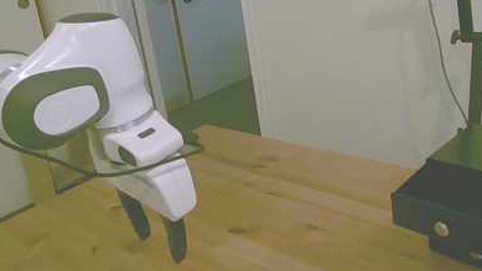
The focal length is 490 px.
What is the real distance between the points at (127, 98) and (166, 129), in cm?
6.1
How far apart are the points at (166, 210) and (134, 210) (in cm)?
13.6
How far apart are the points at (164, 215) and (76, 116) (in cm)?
18.5
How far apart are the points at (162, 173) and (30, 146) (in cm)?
14.5
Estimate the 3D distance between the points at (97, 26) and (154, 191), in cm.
21.1
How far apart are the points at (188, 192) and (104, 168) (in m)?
0.17
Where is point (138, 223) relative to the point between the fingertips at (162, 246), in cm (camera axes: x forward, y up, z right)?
1.2, 3.0, -3.9
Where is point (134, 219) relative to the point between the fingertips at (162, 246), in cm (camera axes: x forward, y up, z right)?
0.6, 3.7, -4.3
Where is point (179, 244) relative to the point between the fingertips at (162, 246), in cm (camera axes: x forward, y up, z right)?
-4.6, 2.0, 3.3
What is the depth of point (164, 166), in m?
0.58
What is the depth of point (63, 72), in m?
0.52
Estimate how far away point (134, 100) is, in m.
0.59
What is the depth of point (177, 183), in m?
0.59
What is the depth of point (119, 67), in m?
0.57
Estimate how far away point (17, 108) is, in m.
0.49
